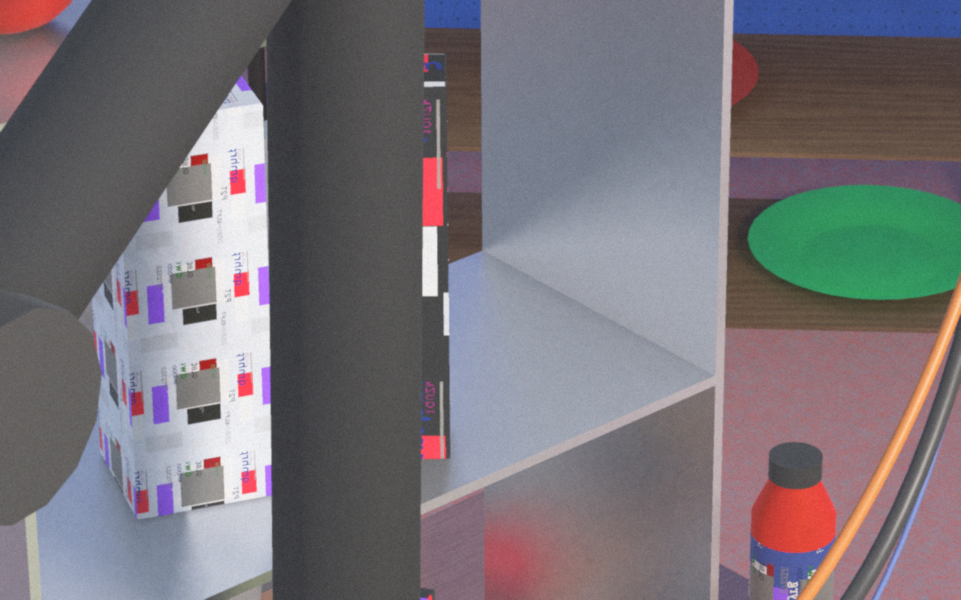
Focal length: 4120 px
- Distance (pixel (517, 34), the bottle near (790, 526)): 1 foot
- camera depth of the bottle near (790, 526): 7 feet
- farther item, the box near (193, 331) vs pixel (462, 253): Pixel (462, 253)
